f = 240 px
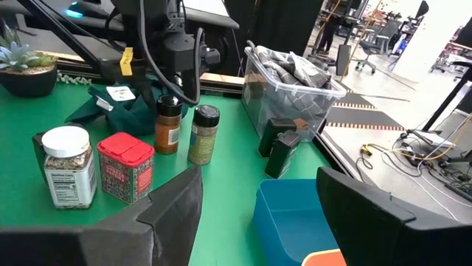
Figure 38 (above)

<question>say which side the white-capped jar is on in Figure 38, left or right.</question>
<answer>left</answer>
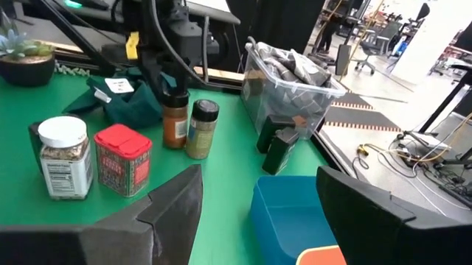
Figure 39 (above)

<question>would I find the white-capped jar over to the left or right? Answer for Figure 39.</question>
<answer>left</answer>
